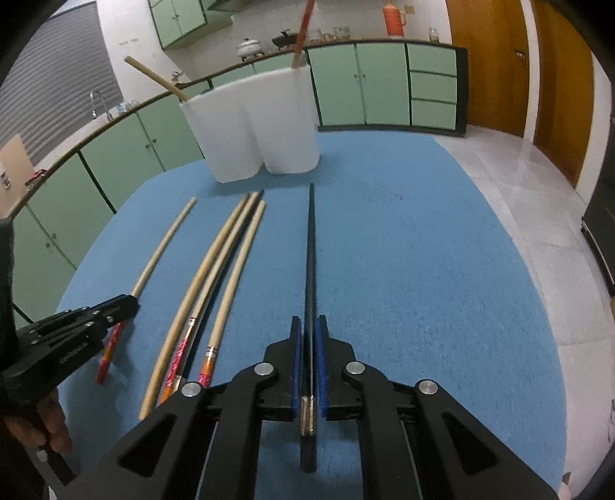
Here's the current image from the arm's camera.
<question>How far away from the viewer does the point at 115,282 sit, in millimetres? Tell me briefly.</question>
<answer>Around 204 millimeters.</answer>
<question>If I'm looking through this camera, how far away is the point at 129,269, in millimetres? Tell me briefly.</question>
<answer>The depth is 213 millimeters.</answer>
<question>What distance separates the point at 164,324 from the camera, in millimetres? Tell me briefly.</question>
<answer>I'd estimate 154 millimeters.</answer>
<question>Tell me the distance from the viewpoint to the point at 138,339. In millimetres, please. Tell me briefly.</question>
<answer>It's roughly 148 millimeters from the lens.</answer>
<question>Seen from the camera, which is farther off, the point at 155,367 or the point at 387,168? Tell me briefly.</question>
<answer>The point at 387,168 sits farther back.</answer>
